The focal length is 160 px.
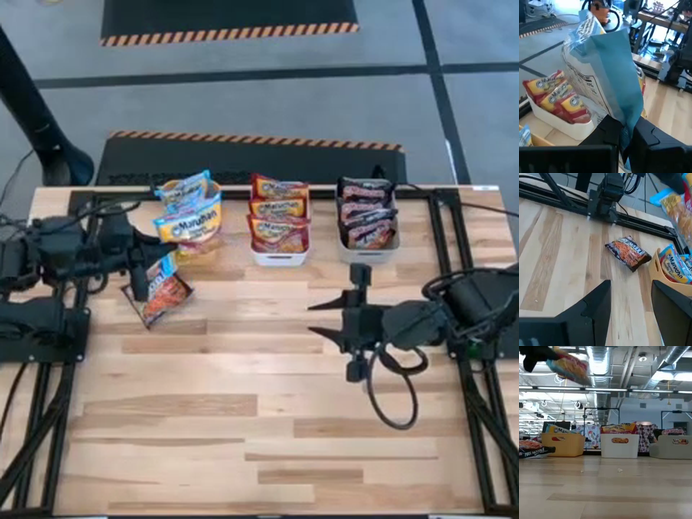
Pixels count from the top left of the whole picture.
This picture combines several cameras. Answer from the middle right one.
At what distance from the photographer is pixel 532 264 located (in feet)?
1.399

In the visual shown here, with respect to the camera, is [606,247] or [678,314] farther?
[606,247]

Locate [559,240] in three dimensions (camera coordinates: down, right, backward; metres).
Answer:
(-0.063, -0.148, -0.514)

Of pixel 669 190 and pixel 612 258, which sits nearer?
pixel 669 190

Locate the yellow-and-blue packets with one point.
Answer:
(686, 267)

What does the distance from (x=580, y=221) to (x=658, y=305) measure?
22.11 inches

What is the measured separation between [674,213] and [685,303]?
282mm

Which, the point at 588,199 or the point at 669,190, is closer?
the point at 669,190

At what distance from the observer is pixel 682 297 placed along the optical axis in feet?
0.247

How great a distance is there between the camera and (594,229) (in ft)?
1.992

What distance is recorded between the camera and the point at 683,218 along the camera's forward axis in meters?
0.295

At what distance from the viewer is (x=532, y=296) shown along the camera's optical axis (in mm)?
373

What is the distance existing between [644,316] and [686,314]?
1.322 ft

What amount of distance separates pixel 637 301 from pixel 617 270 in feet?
0.387

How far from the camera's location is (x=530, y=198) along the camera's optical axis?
0.590 metres

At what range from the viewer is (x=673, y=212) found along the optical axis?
30.6 cm

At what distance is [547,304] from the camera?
37.2 centimetres

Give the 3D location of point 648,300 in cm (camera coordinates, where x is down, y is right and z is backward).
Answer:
(12.5, 13.3, -47.2)
